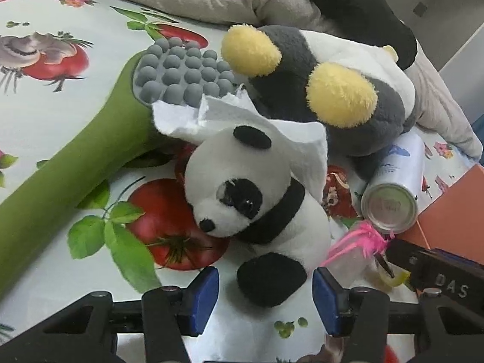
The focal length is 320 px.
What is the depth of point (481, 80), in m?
1.702
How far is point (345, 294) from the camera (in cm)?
10.9
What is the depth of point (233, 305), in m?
0.183
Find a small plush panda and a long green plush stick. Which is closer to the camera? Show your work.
Small plush panda: pixel (244, 192), depth ≈ 15.5 cm
Long green plush stick: pixel (44, 206), depth ≈ 13.3 cm
Depths: 13.3 < 15.5
Answer: long green plush stick
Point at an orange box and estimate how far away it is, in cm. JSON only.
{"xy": [480, 221], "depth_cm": 24.5}
